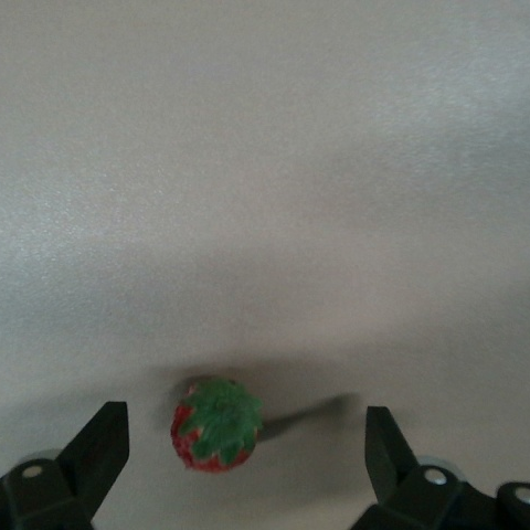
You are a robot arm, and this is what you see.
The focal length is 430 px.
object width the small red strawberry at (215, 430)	2.9 centimeters
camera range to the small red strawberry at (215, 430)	14.0 centimeters
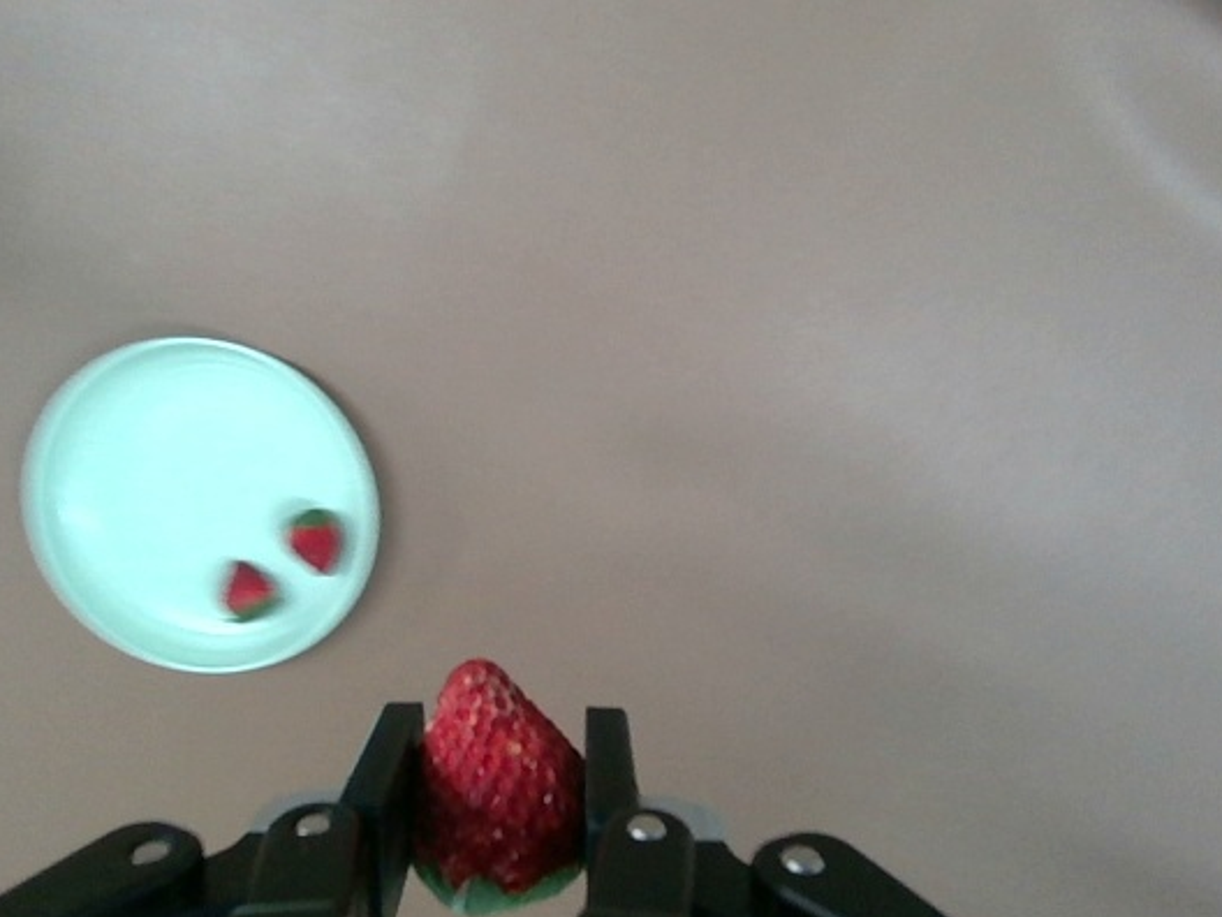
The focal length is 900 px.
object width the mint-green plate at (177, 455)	20.3 centimeters
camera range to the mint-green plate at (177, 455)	52.9 centimeters
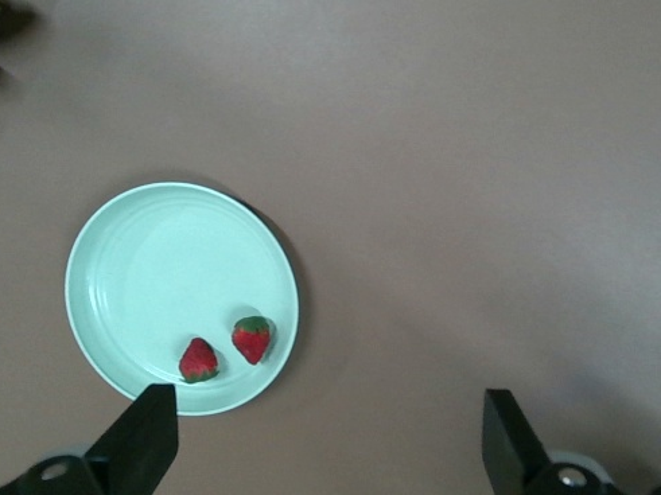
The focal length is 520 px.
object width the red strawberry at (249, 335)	3.0 centimeters
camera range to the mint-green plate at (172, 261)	44.4 centimeters
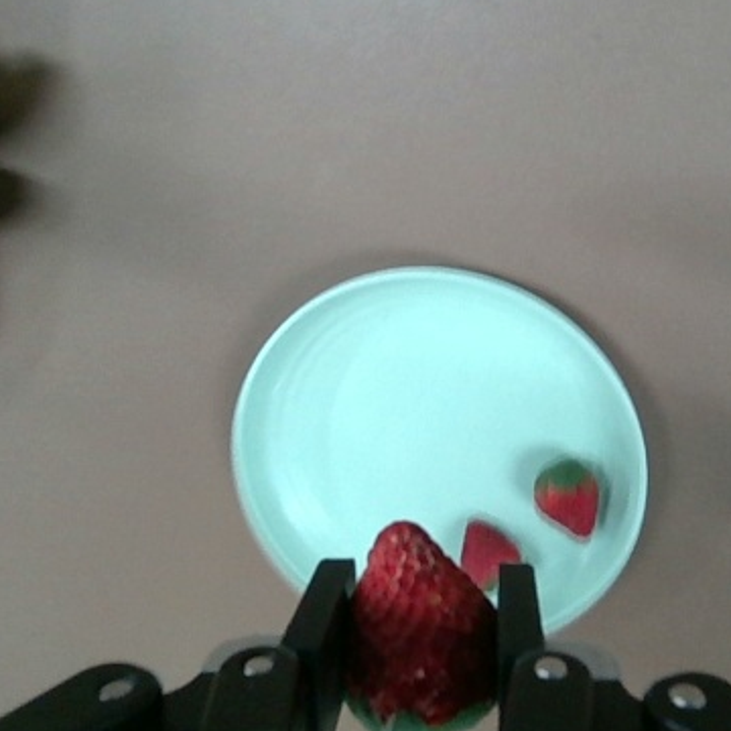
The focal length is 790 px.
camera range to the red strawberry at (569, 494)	36.4 centimeters
